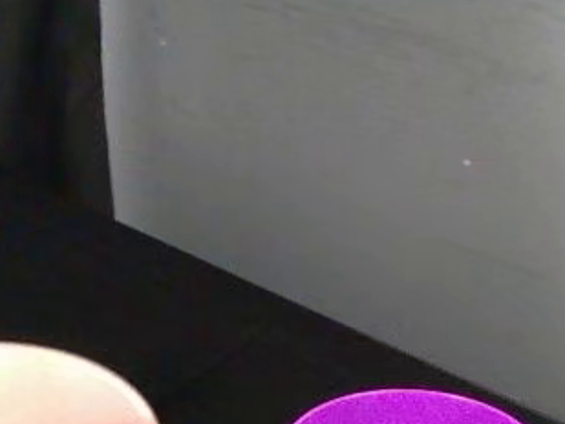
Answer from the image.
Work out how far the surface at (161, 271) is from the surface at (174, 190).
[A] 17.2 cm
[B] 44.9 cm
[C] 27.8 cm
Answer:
B
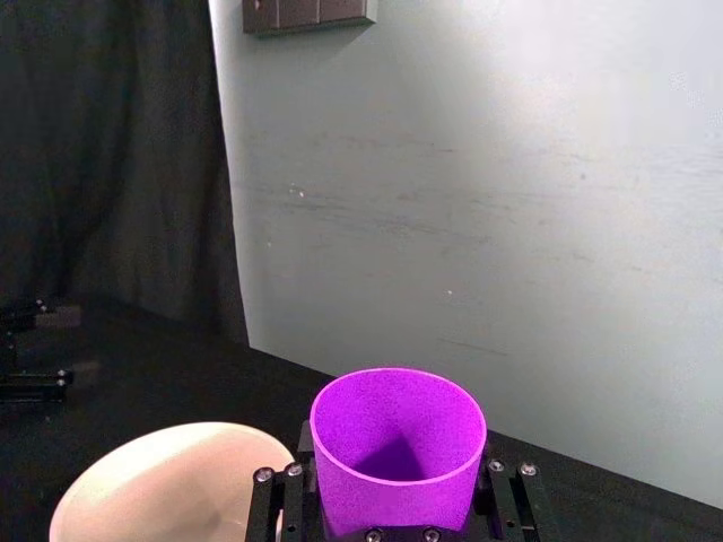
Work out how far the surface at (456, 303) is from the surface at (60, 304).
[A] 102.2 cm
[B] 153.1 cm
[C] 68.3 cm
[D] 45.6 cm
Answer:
C
